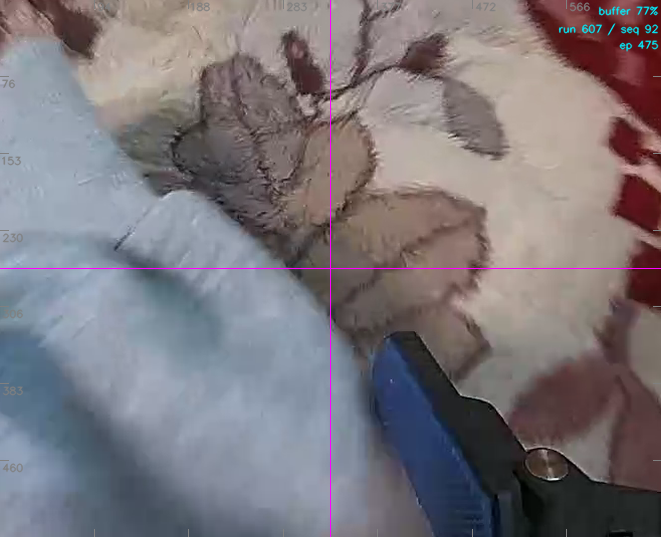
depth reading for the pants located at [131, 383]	122 mm
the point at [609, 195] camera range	208 mm
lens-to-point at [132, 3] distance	200 mm
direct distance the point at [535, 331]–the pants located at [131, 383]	123 mm
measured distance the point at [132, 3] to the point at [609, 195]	188 mm
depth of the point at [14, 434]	114 mm
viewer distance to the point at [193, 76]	208 mm
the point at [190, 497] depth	117 mm
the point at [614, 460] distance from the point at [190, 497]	129 mm
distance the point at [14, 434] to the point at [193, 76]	142 mm
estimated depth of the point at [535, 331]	186 mm
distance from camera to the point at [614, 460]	171 mm
